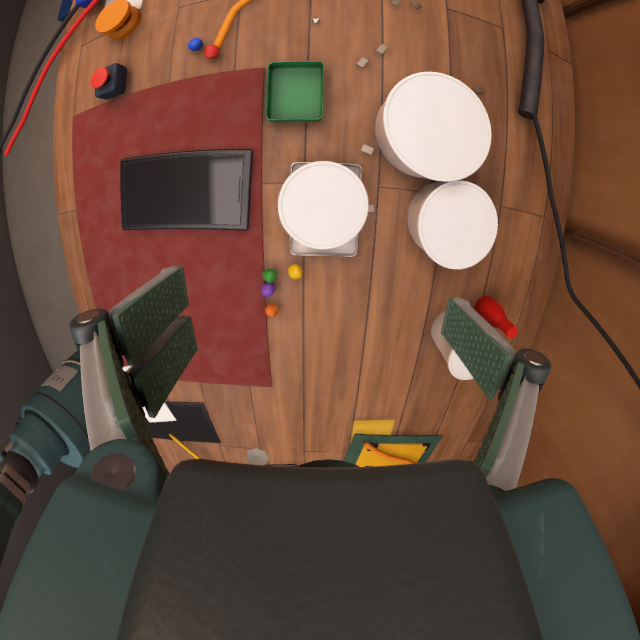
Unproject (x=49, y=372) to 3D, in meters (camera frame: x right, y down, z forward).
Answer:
(-2.254, 0.437, 1.640)

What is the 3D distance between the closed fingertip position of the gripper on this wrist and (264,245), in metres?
0.422

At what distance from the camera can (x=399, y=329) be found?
2.122 ft

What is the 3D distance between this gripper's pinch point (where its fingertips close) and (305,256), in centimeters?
41.3

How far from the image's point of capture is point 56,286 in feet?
4.426

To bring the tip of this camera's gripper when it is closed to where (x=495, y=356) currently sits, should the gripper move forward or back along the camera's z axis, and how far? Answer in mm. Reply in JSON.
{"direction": "back", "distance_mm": 57}

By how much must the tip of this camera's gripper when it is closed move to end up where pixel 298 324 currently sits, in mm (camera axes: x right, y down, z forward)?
(-46, 14, 464)

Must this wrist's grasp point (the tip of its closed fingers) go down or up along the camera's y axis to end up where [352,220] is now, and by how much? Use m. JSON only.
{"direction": "up", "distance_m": 0.156}

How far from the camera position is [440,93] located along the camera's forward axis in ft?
1.107

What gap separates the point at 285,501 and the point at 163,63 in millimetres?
712

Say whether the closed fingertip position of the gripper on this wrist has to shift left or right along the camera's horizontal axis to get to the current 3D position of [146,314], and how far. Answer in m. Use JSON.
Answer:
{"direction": "left", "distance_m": 0.083}

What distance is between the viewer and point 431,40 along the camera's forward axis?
1.151 feet

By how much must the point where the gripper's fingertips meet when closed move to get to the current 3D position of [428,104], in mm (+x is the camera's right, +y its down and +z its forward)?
(173, -338, 173)

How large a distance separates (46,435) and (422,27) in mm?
1390

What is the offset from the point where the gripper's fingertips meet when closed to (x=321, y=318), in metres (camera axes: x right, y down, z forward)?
(0.005, 0.001, 0.457)

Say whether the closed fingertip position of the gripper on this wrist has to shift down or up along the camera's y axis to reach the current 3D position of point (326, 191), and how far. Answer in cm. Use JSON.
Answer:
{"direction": "up", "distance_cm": 19.6}

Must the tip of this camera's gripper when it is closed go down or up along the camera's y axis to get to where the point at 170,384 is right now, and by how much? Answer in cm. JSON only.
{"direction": "down", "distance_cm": 4.1}

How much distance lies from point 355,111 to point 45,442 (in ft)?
3.792

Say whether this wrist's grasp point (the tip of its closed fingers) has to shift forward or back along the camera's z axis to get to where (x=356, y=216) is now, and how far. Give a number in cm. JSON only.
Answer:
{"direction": "forward", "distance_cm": 26.9}

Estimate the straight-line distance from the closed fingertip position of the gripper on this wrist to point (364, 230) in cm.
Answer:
41.6
